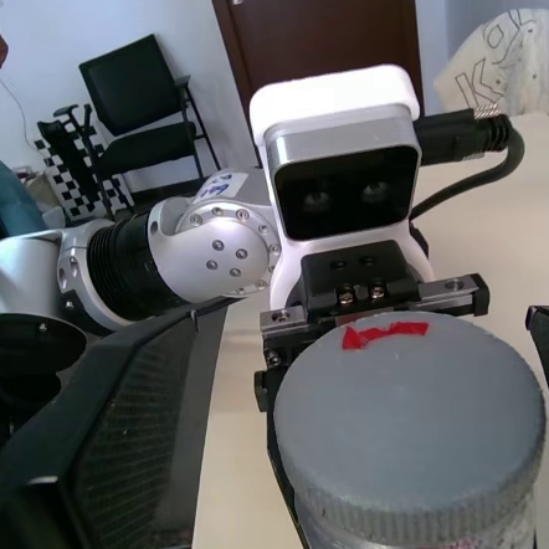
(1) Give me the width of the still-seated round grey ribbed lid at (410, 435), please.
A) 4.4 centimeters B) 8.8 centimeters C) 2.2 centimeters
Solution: A
